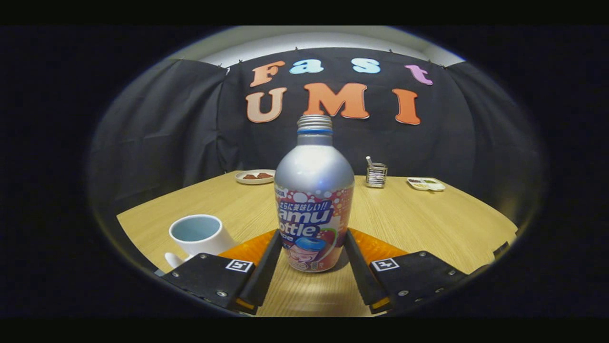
Input: Please tell me the depth of the spot at pixel (x=251, y=202) as seen from the camera. Use cm.
Output: 44.4
Input: Which has the larger distance to the camera, the spot at pixel (x=306, y=174) or the spot at pixel (x=190, y=206)?
Output: spot at pixel (x=190, y=206)
Input: Say which is nearer to the lens: the spot at pixel (x=325, y=249) or the spot at pixel (x=225, y=196).
Output: spot at pixel (x=325, y=249)
Input: Please report the distance between the lens and the spot at pixel (x=405, y=259). Use cm.
Output: 7.1
Input: Could you estimate how far the spot at pixel (x=269, y=181) is from the camera? Use cm.
Output: 64.7
